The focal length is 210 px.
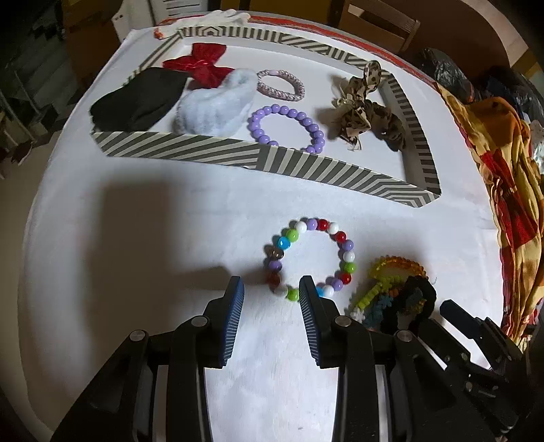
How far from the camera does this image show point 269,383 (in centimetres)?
12.3

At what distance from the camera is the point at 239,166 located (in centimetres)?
16.3

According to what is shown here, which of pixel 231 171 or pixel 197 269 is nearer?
pixel 197 269

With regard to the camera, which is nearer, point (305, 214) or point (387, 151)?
point (305, 214)

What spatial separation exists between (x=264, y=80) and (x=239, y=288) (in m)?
0.226

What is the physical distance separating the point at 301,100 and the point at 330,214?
135mm

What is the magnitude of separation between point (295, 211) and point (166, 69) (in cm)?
19.1

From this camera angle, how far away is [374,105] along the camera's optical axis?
201 mm

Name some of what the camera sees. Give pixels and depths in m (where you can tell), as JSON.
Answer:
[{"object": "multicoloured bracelet", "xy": [309, 258]}, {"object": "bench", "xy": [135, 238], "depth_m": 0.133}]

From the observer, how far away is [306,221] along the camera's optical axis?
158 mm

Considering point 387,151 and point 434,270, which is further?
point 387,151

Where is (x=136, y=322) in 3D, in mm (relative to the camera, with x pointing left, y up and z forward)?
(99, -68, 117)

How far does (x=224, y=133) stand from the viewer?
0.485ft

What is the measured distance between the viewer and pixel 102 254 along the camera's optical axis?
4.86 inches

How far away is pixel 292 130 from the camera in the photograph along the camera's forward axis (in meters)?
0.184

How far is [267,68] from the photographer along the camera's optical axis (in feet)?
0.683

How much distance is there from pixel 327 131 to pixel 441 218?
181 millimetres

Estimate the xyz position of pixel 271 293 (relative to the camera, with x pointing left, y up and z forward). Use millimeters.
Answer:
(0, -46, 142)
